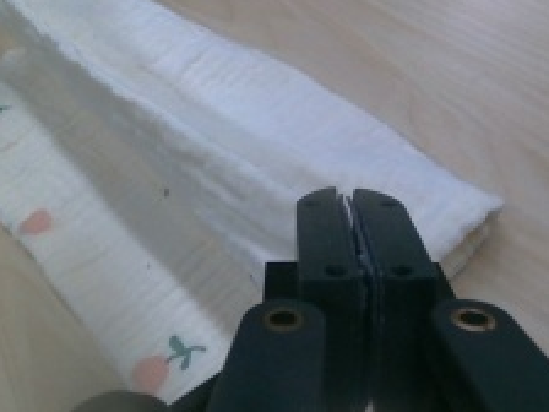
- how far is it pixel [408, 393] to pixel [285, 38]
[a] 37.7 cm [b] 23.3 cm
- [b]
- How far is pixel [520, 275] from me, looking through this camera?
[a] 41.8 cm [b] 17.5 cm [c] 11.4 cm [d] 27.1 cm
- [b]
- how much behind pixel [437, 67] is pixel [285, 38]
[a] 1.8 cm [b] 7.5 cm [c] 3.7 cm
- [c]
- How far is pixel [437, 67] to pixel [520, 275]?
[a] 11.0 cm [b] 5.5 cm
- [a]
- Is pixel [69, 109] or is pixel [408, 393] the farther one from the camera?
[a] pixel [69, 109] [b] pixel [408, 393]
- [a]
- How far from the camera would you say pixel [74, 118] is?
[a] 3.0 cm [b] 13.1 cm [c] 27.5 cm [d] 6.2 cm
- [c]
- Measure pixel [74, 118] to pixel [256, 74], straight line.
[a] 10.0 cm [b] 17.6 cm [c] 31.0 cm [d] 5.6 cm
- [a]
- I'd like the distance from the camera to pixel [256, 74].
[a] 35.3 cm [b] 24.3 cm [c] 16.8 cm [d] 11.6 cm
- [b]
